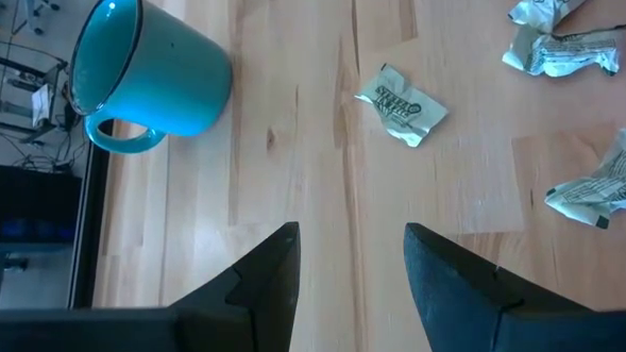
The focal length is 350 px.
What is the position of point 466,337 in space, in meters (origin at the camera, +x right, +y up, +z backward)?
(0.031, -0.033, -0.069)

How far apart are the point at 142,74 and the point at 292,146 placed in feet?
0.401

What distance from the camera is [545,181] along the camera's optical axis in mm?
167

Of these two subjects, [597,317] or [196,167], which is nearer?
[597,317]

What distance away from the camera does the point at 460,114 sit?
0.198m

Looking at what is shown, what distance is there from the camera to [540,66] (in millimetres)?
171

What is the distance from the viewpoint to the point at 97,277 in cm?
40.7

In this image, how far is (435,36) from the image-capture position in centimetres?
21.5

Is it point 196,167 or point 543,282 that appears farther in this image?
point 196,167

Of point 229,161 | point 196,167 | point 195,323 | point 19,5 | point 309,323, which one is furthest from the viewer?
point 19,5

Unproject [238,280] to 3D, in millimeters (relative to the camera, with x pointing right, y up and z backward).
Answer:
(-15, -21, -68)

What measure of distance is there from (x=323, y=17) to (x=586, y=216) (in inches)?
8.72

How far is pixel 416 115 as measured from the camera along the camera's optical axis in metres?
0.209

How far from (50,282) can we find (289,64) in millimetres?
2904

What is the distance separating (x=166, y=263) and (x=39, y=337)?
1.070 ft

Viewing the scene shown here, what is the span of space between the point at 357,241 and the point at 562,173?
0.387 ft

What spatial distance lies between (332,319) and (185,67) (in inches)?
8.79

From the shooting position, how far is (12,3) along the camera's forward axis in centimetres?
341.5

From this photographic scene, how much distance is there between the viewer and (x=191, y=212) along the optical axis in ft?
1.068

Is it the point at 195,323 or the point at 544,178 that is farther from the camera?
the point at 544,178

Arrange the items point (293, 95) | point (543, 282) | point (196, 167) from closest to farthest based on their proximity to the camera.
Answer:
1. point (543, 282)
2. point (293, 95)
3. point (196, 167)

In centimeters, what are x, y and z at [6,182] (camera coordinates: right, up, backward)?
(-185.7, -3.9, -211.8)

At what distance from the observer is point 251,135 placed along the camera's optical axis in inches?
11.70
